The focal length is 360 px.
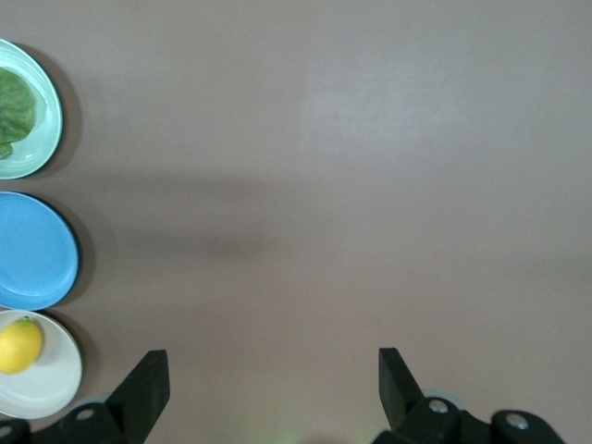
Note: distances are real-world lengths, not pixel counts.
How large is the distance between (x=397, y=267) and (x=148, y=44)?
0.50m

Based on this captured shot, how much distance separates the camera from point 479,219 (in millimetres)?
547

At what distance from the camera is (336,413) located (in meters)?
0.63

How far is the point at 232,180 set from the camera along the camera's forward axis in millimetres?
547

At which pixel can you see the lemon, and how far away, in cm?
(18,344), 56.6 cm

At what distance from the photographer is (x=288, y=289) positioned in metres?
0.58

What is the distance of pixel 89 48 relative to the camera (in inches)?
20.18

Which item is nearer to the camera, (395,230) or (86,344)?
(395,230)

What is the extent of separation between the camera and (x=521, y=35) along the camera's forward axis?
489 millimetres

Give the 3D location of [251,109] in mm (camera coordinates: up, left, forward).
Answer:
(167, 69, 523)

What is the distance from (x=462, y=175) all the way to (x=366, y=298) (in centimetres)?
24.1

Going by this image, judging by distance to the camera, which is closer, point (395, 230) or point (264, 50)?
point (264, 50)

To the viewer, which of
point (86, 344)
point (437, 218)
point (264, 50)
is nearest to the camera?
point (264, 50)

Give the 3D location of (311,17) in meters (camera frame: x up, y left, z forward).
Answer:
(0.286, -0.018, 0.493)

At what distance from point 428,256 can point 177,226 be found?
400 millimetres

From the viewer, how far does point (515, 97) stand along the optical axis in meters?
0.51

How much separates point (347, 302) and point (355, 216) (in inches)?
5.59

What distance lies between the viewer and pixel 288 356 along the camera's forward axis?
609 mm
